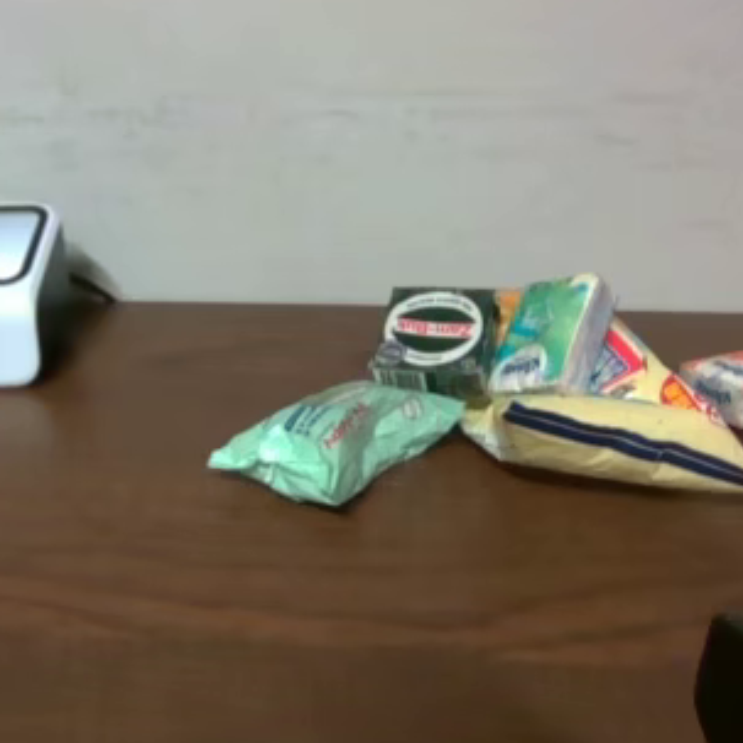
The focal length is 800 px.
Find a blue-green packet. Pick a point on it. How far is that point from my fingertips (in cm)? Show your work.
Where the fingertips would meet: pixel (270, 708), depth ≈ 9.5 cm
Blue-green packet: pixel (354, 430), depth ≈ 40.1 cm
Forward = object depth - fingertip depth = 40.1 - 9.5 = 30.6 cm
Right of the fingertips ≈ 4.1 cm
Down from the fingertips ≈ -2.8 cm
Total distance = √(forward² + right² + down²) = √(30.6² + 4.1² + (-2.8)²) = 31.0 cm
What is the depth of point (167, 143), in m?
0.566
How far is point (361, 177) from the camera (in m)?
0.564
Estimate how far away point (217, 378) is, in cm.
51.9
